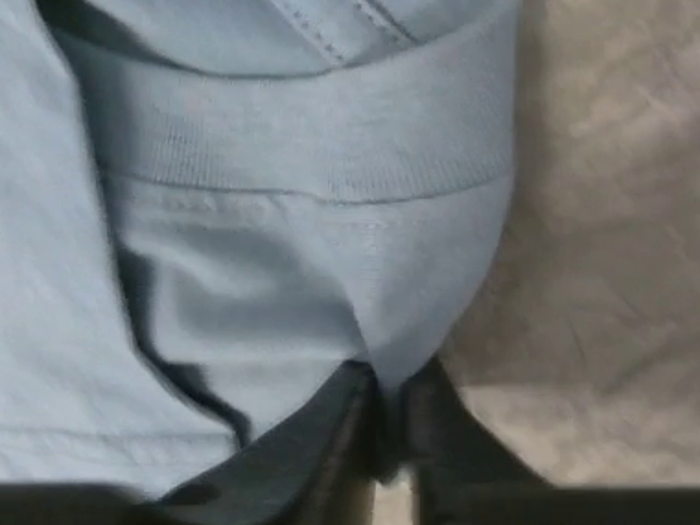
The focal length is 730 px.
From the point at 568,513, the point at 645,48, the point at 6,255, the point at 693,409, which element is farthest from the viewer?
the point at 6,255

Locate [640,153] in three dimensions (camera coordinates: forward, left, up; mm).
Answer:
(110, -46, 17)

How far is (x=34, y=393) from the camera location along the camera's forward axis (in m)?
0.19

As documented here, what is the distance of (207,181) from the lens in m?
0.14

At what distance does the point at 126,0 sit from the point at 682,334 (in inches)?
4.34

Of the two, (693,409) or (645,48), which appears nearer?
(645,48)

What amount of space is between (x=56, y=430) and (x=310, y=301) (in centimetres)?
9.6

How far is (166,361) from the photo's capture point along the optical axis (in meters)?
0.17

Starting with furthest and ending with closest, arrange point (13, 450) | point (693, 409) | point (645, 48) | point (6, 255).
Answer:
point (13, 450), point (6, 255), point (693, 409), point (645, 48)

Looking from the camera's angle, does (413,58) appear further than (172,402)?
No

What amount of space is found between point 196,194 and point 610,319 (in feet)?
0.26

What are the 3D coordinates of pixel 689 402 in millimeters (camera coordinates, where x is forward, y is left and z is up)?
(128, -63, -26)

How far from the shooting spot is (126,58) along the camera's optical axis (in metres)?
0.13

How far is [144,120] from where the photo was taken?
0.450ft

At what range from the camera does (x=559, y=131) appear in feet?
0.37

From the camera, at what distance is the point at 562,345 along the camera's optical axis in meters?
0.13

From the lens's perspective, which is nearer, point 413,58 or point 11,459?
point 413,58

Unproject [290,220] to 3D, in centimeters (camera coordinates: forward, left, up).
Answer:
(13.5, 1.1, 0.8)

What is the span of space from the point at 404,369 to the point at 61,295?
8.1 cm

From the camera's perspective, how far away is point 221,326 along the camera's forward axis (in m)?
0.15

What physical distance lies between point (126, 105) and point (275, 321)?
4.9cm

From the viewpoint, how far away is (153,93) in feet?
0.44

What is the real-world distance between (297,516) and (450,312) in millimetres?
71
